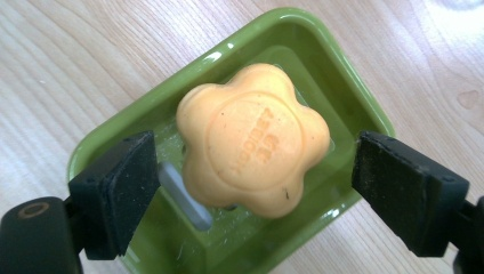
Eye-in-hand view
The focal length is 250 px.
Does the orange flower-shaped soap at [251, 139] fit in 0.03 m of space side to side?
no

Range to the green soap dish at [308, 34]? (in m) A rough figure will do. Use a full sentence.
The distance between the lens and the green soap dish at [308, 34] is 0.12 m.

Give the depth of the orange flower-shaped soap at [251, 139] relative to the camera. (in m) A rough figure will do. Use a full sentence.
From the viewpoint of this photo, the orange flower-shaped soap at [251, 139] is 0.10 m away.

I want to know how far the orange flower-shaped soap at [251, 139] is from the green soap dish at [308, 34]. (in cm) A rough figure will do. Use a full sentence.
The actual distance between the orange flower-shaped soap at [251, 139] and the green soap dish at [308, 34] is close to 6 cm.

